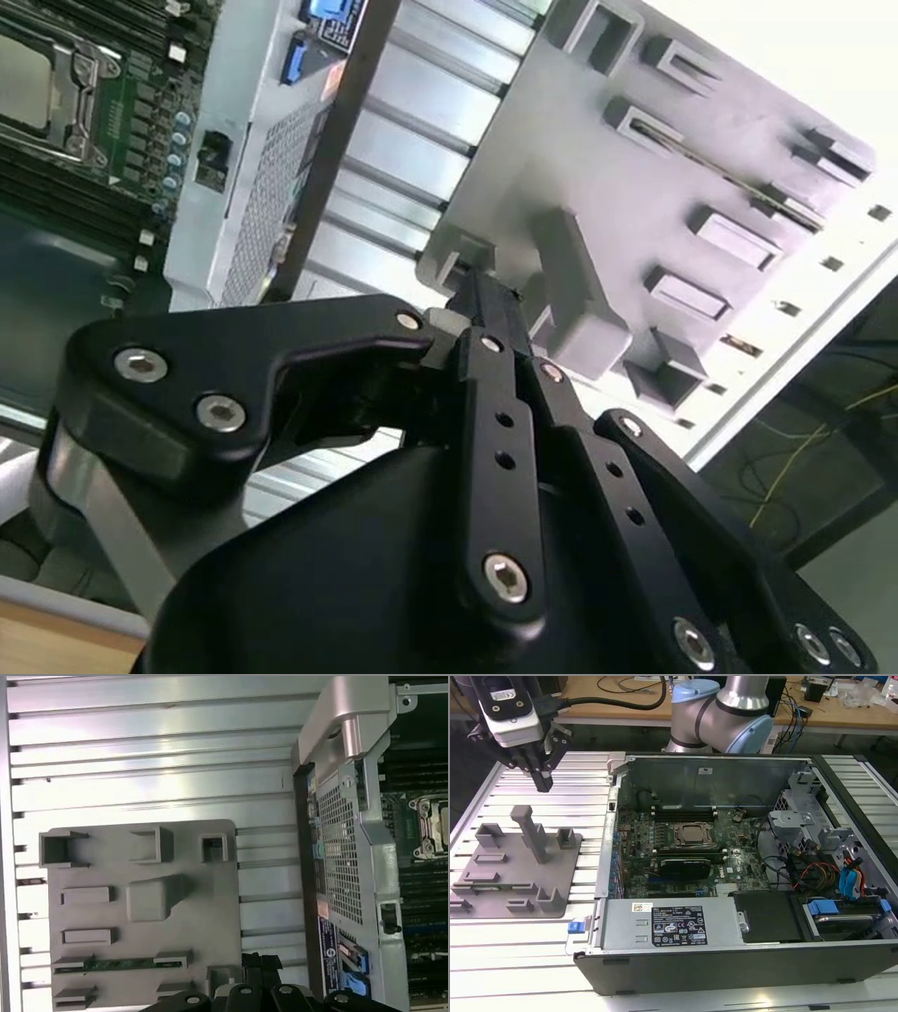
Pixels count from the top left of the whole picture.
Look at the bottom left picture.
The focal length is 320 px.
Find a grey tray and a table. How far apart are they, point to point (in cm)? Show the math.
Grey tray: pixel (202, 915), depth ~ 36.6 cm
Table: pixel (146, 738), depth ~ 37.9 cm
Gap across the image ~ 21.9 cm
Depth gap = 37.9 - 36.6 = 1.3 cm
Distance = sqrt(gap across the image**2 + depth gap**2) = sqrt(21.9**2 + 1.3**2) = 21.9 cm
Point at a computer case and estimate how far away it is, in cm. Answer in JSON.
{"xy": [338, 851], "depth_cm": 27.5}
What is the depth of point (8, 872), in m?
0.37
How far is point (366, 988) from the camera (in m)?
0.23
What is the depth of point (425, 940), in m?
0.31
